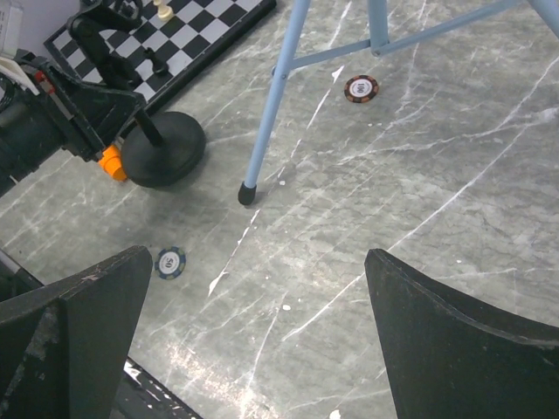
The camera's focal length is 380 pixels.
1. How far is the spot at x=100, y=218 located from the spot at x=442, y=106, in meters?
0.447 meters
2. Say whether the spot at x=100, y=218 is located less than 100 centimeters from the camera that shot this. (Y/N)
Y
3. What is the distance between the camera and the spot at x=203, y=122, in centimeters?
51.3 centimeters
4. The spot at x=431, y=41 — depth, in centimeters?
46.2 centimeters
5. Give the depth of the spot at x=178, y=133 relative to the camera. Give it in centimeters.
48.8 centimeters
